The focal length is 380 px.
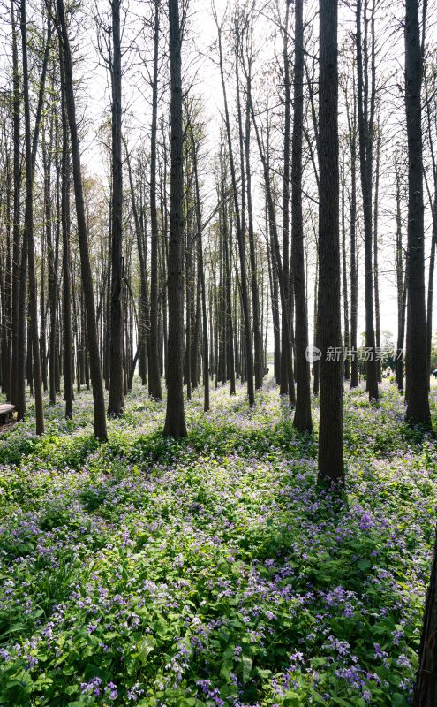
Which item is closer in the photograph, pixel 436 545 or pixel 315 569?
pixel 436 545

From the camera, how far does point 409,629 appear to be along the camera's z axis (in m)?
3.18

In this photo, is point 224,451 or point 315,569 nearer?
point 315,569

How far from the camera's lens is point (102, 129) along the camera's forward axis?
1680 centimetres

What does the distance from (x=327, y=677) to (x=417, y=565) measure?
1.83 meters

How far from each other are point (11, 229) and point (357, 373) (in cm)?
1620

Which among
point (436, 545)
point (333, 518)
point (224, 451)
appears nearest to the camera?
point (436, 545)

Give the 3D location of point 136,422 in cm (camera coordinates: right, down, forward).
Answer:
(-251, 212, 1165)

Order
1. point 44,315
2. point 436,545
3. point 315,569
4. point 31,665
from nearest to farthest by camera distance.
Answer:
point 436,545
point 31,665
point 315,569
point 44,315

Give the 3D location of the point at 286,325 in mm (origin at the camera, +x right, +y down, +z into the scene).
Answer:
(2306, -943, 12930)

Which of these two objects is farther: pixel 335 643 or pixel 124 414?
pixel 124 414

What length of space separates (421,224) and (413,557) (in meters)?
8.39

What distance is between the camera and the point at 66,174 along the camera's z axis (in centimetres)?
1291

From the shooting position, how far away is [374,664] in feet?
10.0

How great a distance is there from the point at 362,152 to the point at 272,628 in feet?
43.8

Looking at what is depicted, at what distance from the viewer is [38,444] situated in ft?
30.3

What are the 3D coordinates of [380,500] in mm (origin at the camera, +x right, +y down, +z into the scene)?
(2489, 2252, 5840)

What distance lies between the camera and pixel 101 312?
1070 inches

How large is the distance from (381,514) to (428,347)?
9.94 m

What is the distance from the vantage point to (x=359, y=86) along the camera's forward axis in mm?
12258

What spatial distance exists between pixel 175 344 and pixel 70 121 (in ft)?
18.3

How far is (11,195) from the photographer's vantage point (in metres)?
14.5

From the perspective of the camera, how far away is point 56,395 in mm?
22656
